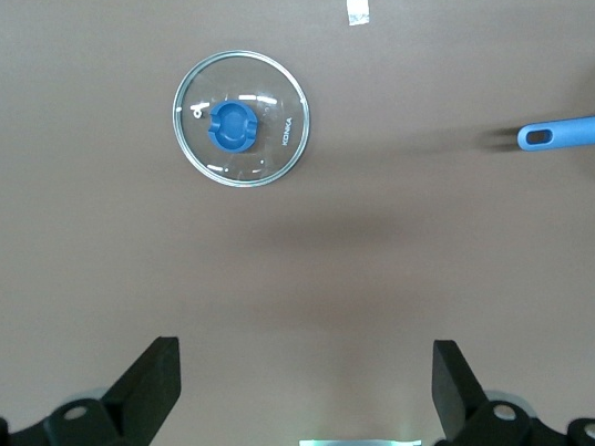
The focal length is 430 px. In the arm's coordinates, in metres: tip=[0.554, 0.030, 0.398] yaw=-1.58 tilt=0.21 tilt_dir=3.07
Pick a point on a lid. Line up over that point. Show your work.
Lid: pixel (234, 126)
Going straight down, the gripper lands at: (331, 141)
Error right in the picture ≈ -0.110 m
Error up in the picture ≈ 0.030 m
Picture right, in the arm's axes = (cos(yaw), sin(yaw)) = (cos(-1.58), sin(-1.58)) = (-0.009, -1.000)
Picture up, in the arm's axes = (-sin(yaw), cos(yaw)) = (1.000, -0.009)
Move = error right · picture right + error up · picture up = -0.110 · (-0.009, -1.000) + 0.030 · (1.000, -0.009) = (0.031, 0.110) m
Target = tip + move = (0.554, 0.030) + (0.031, 0.110) = (0.585, 0.140) m
Length of the move = √(0.031² + 0.110²) = 0.114 m
Already lined up (within 0.02 m)? 0.114 ≥ 0.02, so no
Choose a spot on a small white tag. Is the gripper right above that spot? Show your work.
Small white tag: pixel (358, 11)
Going straight down, the gripper lands at: (331, 141)
Error right in the picture ≈ 0.035 m
Error up in the picture ≈ 0.156 m
Picture right, in the arm's axes = (cos(yaw), sin(yaw)) = (cos(-1.58), sin(-1.58)) = (-0.009, -1.000)
Picture up, in the arm's axes = (-sin(yaw), cos(yaw)) = (1.000, -0.009)
Move = error right · picture right + error up · picture up = 0.035 · (-0.009, -1.000) + 0.156 · (1.000, -0.009) = (0.156, -0.036) m
Target = tip + move = (0.554, 0.030) + (0.156, -0.036) = (0.710, -0.006) m
Length of the move = √(0.156² + (-0.036)²) = 0.160 m
Lined up (within 0.02 m)? 0.160 ≥ 0.02, so no
